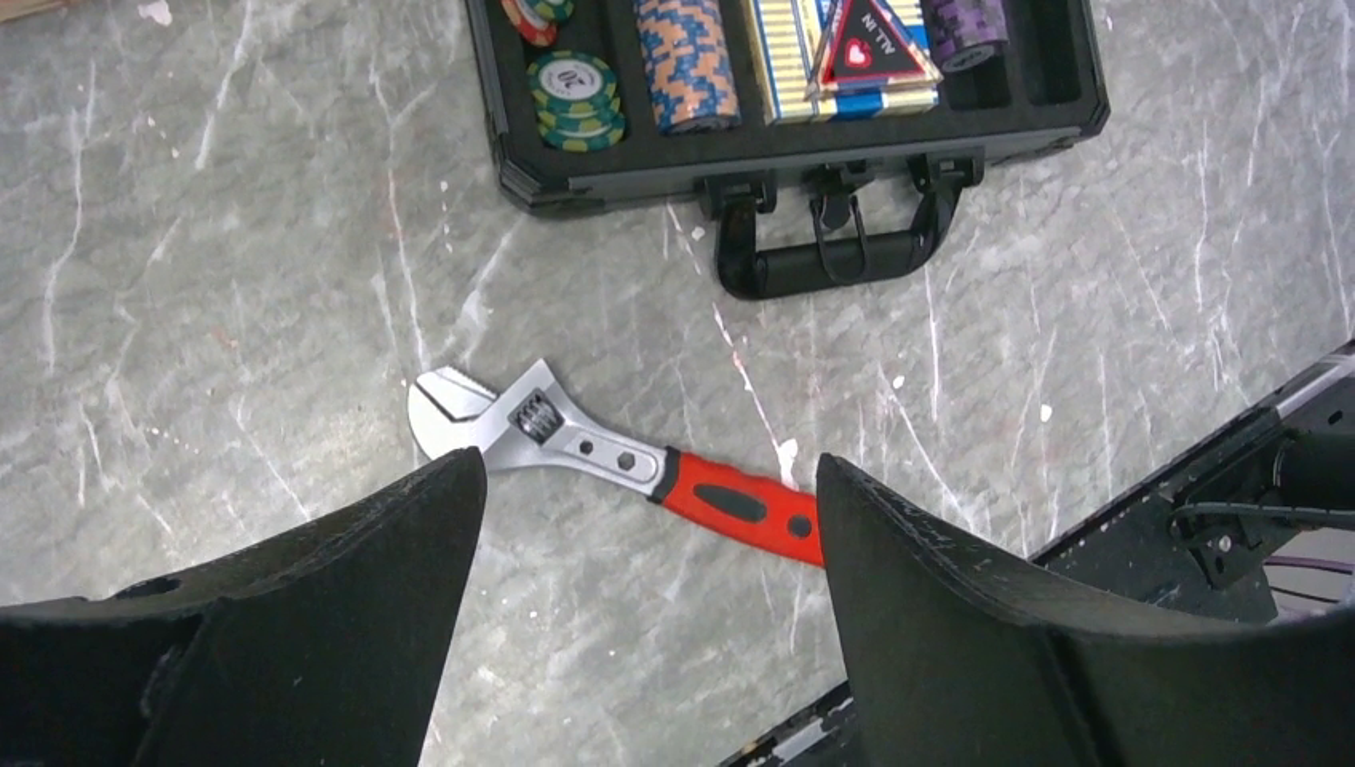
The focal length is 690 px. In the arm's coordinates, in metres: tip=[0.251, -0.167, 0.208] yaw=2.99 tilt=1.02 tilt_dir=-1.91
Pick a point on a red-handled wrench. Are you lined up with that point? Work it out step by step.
Red-handled wrench: pixel (529, 427)
Where the gripper would land if it went straight down: (546, 461)
Error right in the picture ≈ -0.008 m
Error up in the picture ≈ 0.015 m
Picture right, in the arm's axes = (cos(yaw), sin(yaw)) = (cos(2.99), sin(2.99)) = (-0.989, 0.151)
Picture up, in the arm's axes = (-sin(yaw), cos(yaw)) = (-0.151, -0.989)
Move = error right * picture right + error up * picture up = -0.008 * (-0.989, 0.151) + 0.015 * (-0.151, -0.989) = (0.006, -0.016) m
Target = tip + move = (0.251, -0.167) + (0.006, -0.016) = (0.257, -0.183) m
Distance to move = sqrt(0.006^2 + (-0.016)^2) = 0.017 m
Lined up (within 0.02 m)? 0.017 < 0.02, so yes
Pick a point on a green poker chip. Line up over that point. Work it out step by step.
Green poker chip: pixel (571, 75)
Where the gripper would land if it went straight down: (546, 461)
Error right in the picture ≈ 0.000 m
Error up in the picture ≈ 0.170 m
Picture right, in the arm's axes = (cos(yaw), sin(yaw)) = (cos(2.99), sin(2.99)) = (-0.989, 0.151)
Picture up, in the arm's axes = (-sin(yaw), cos(yaw)) = (-0.151, -0.989)
Move = error right * picture right + error up * picture up = 0.000 * (-0.989, 0.151) + 0.170 * (-0.151, -0.989) = (-0.026, -0.168) m
Target = tip + move = (0.251, -0.167) + (-0.026, -0.168) = (0.225, -0.335) m
Distance to move = sqrt((-0.026)^2 + (-0.168)^2) = 0.170 m
Lined up before the move (within 0.02 m)? 0.170 >= 0.02, so no
